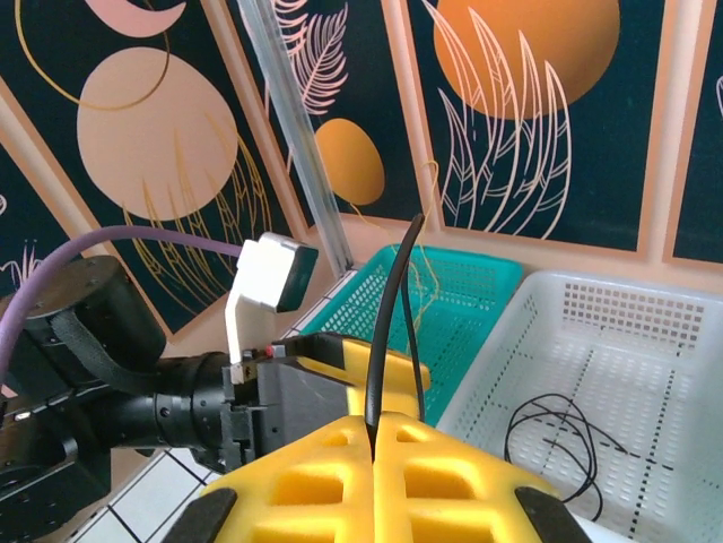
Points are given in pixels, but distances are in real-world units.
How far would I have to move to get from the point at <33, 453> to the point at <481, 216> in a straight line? ~67.2 centimetres.
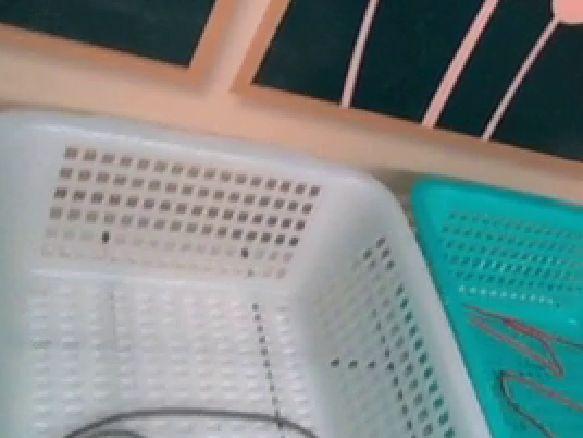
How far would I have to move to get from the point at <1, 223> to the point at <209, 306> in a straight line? ~15.5 centimetres.
